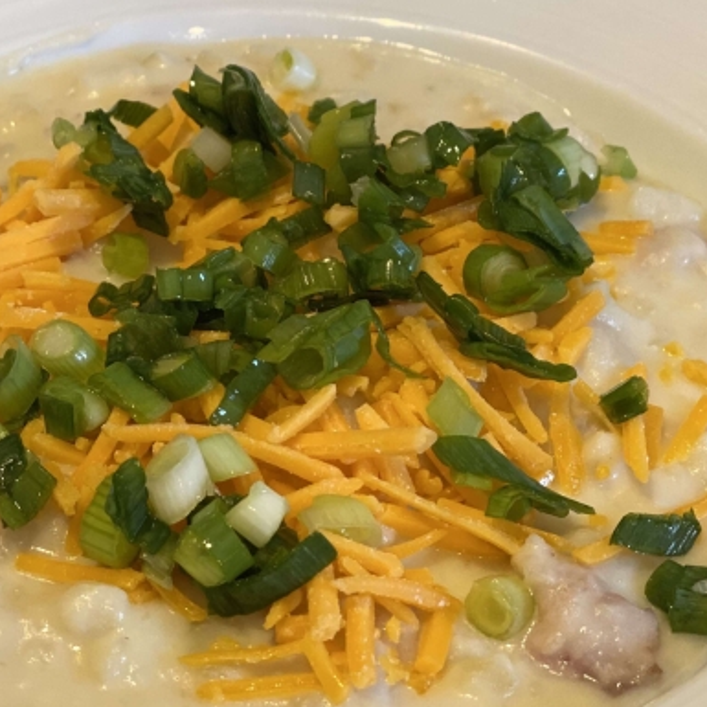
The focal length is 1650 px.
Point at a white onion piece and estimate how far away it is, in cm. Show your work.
Location: (177, 480)
Opposite edges: (168, 524), (188, 436)
Apparent size = sqrt((188 - 168)^2 + (524 - 436)^2) = 90 px
Real size: about 1.5 cm
Distance from the camera = focal length * real size / apparent size = 1650 * 1.5 / 90 = 27.5 cm
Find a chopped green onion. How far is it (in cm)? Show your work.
Location: (502, 472)
Opposite edges: (437, 439), (592, 513)
Apparent size = sqrt((592 - 437)^2 + (513 - 439)^2) = 172 px
Real size: about 2.9 cm
Distance from the camera = focal length * real size / apparent size = 1650 * 2.9 / 172 = 27.8 cm
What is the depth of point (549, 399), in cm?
30.2
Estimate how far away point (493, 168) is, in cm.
32.2
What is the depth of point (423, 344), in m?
0.297
